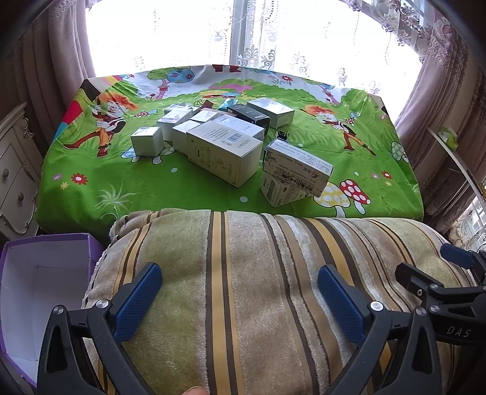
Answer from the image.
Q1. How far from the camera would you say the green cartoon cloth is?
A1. As far as I can tell, the green cartoon cloth is 9.4 in from the camera.

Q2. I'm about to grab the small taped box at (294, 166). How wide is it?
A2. To grasp the small taped box at (294, 166), the gripper must open about 1.6 in.

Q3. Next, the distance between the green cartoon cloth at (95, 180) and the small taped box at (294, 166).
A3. The green cartoon cloth at (95, 180) and the small taped box at (294, 166) are 11.8 in apart.

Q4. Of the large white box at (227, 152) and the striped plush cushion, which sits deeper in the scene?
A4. Of the pair the large white box at (227, 152) and the striped plush cushion, the one farther out is the large white box.

